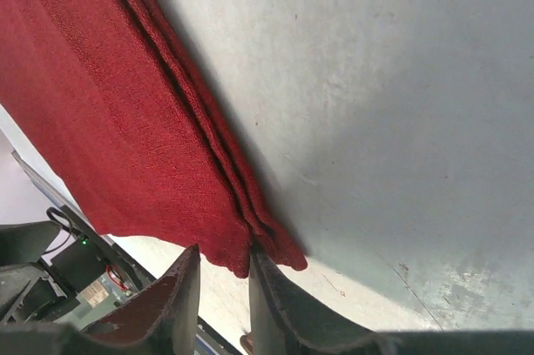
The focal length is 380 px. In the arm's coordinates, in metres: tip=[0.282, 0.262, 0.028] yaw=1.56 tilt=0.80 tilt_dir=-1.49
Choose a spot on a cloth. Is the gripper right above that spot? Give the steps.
Cloth: at (82, 63)
Going straight down, the gripper lands at: (239, 237)
Offset right in the picture ≈ -0.096 m
Offset up in the picture ≈ 0.035 m
Picture right, in the arm's axes = (cos(yaw), sin(yaw)) = (cos(1.56), sin(1.56)) = (0.011, 1.000)
Picture up, in the arm's axes = (-sin(yaw), cos(yaw)) = (-1.000, 0.011)
Move = offset right * picture right + offset up * picture up = -0.096 * (0.011, 1.000) + 0.035 * (-1.000, 0.011) = (-0.036, -0.096) m
New position = tip + move = (0.282, 0.262) + (-0.036, -0.096) = (0.246, 0.166) m
Distance to move = sqrt((-0.036)^2 + (-0.096)^2) = 0.103 m
Lined up (within 0.02 m)? 0.103 >= 0.02, so no
